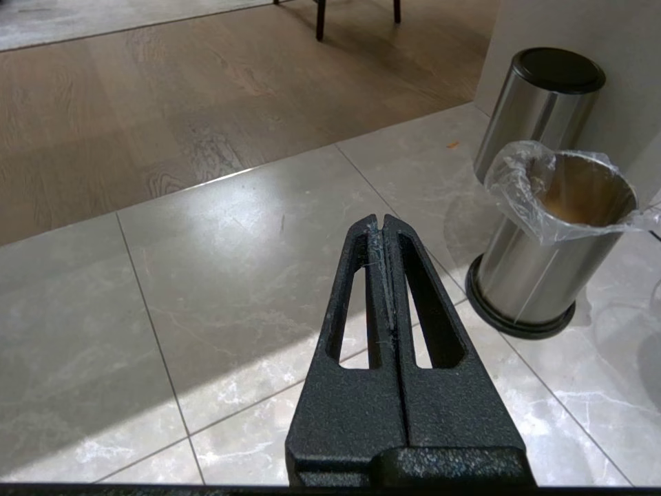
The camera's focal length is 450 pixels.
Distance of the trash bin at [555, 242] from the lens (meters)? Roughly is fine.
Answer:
0.7
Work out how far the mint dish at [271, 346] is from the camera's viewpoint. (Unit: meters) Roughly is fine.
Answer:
Not in this picture
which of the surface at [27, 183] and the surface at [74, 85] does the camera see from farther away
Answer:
surface at [74, 85]
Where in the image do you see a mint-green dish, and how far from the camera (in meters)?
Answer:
Not in this picture
